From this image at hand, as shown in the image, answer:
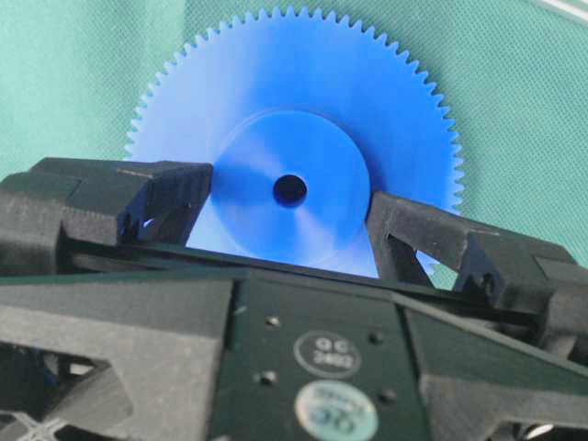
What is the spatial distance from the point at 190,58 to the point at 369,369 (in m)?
0.125

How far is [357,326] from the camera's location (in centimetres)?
9.3

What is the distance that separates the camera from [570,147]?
0.186m

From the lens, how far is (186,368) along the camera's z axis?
8.5cm

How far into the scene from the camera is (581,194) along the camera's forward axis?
0.191 metres

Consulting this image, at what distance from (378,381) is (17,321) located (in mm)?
53

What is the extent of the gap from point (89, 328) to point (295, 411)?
33 mm

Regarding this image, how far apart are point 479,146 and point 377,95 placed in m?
0.038

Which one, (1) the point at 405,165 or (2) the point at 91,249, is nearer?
(2) the point at 91,249

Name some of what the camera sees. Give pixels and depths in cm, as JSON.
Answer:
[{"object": "hub", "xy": [289, 189], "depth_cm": 19.2}]

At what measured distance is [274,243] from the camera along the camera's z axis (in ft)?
0.631

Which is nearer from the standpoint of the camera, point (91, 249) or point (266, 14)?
point (91, 249)

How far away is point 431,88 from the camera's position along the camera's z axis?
17.7cm

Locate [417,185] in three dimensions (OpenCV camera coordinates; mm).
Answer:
(41, -14, 191)

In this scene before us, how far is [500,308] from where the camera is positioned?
12.2 cm

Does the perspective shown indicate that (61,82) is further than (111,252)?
Yes

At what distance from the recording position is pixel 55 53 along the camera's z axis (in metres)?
0.187

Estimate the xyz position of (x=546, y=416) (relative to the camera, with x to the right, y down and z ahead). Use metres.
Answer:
(0.037, 0.028, 0.087)
